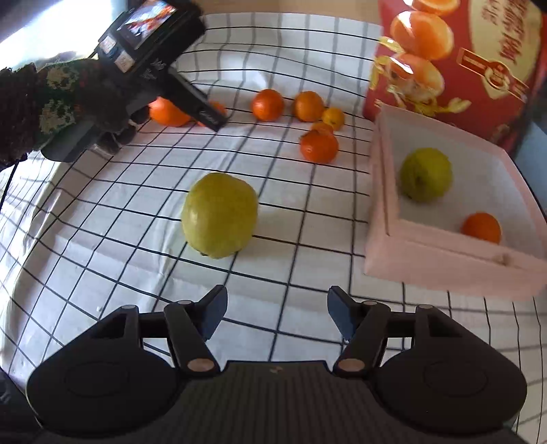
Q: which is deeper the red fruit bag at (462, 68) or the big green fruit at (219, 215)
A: red fruit bag
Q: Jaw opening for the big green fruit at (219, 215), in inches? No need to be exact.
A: 2
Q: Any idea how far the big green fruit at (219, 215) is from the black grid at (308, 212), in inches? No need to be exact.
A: 4
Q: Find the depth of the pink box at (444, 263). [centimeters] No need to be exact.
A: 16
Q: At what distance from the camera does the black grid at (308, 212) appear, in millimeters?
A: 242
